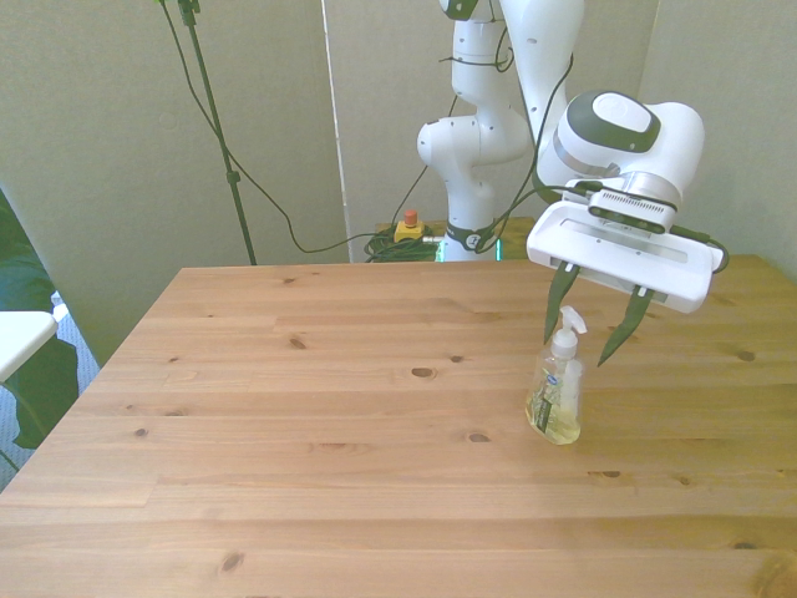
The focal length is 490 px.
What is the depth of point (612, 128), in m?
0.56
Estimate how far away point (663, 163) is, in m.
0.57
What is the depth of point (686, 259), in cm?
53.2
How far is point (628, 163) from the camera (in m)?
0.58
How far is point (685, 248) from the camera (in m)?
0.54
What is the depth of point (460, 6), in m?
0.81
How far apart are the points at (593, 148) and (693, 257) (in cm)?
16.7
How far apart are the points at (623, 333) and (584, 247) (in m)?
0.11
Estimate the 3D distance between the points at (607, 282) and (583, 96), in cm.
22.7
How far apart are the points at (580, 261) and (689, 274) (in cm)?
10.9
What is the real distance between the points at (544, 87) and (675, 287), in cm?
37.0
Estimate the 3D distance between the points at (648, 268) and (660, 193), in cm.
8.9
